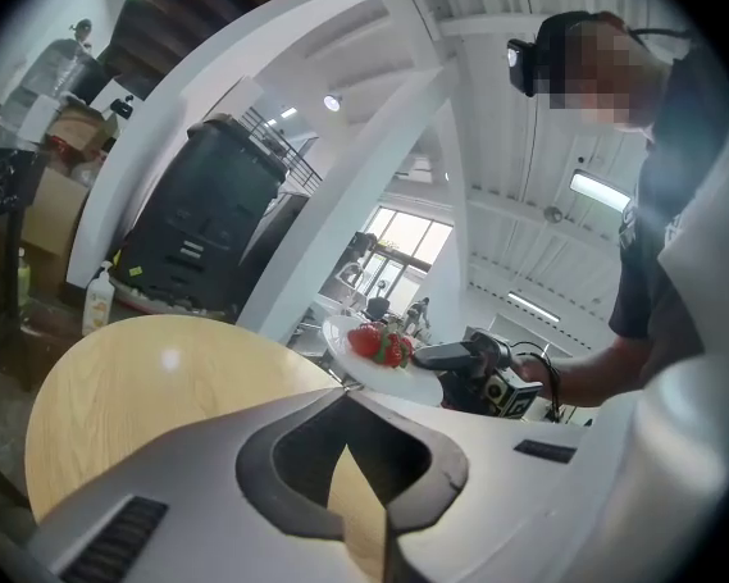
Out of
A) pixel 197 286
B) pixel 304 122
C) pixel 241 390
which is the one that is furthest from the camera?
pixel 304 122

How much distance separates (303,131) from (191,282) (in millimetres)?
6620

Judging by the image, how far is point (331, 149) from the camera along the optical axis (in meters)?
5.265

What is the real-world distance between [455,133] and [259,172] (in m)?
1.662

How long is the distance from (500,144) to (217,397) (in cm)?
245.2

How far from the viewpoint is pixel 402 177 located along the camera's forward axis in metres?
5.740

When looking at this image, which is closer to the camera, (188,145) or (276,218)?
(188,145)

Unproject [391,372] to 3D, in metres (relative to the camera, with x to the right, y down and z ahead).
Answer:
(0.028, 0.081, 0.187)

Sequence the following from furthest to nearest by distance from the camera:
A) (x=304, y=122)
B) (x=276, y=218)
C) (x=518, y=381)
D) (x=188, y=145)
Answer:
1. (x=304, y=122)
2. (x=276, y=218)
3. (x=188, y=145)
4. (x=518, y=381)

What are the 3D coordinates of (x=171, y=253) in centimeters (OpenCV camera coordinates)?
(-85.1, -17.3, 61.3)

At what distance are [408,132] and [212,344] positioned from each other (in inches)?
50.61

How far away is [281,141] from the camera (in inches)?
184.70

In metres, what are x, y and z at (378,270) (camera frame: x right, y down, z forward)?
(0.455, -0.655, 6.169)

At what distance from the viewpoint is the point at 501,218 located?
90.09 inches

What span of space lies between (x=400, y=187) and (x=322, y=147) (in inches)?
113.06

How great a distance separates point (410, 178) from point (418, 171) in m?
0.499

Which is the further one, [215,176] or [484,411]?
[215,176]

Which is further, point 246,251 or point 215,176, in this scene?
point 246,251

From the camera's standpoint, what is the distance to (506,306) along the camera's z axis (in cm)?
457.7

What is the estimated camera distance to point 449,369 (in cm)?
22.9

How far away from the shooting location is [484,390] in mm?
221

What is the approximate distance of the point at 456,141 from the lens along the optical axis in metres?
1.438

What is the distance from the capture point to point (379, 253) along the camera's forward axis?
6.317 m
